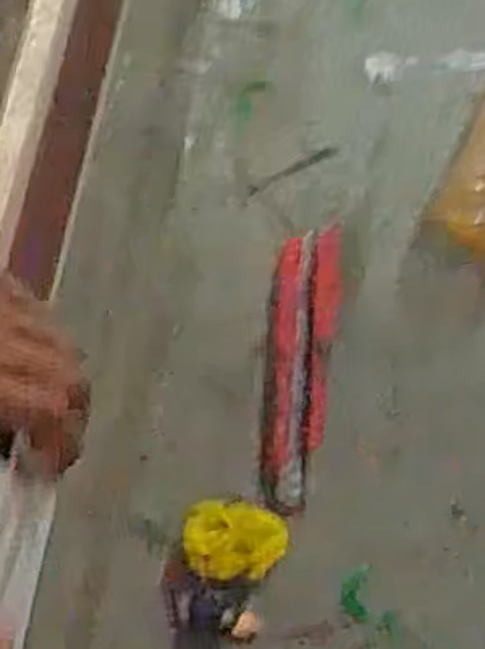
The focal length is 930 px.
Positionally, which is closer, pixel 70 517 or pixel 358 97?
pixel 70 517

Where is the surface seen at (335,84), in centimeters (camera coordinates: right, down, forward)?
(5.5, -14.1, 56.1)

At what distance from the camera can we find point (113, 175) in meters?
0.509

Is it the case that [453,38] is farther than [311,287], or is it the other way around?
[453,38]

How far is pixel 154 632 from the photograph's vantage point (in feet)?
1.449

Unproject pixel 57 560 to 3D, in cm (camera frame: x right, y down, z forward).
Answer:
(-8.9, 11.3, 44.1)

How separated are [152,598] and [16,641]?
2.80 inches

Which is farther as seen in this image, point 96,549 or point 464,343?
point 464,343

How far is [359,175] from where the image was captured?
53.5 cm

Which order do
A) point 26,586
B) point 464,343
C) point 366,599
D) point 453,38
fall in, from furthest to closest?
point 453,38
point 464,343
point 366,599
point 26,586

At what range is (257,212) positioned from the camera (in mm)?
523

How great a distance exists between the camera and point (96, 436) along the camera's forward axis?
46.9cm

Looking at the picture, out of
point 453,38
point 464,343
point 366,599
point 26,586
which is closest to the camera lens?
point 26,586

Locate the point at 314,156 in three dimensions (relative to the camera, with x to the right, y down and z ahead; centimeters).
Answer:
(4.1, -9.6, 54.1)

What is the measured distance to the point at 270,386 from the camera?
491mm

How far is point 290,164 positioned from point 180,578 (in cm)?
23.9

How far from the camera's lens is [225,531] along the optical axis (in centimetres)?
45.1

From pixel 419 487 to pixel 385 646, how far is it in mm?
82

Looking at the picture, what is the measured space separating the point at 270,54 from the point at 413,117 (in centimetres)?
9.3

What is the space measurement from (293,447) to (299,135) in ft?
0.604

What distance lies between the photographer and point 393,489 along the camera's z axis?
0.486 meters

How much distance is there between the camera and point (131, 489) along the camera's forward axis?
46.2 cm
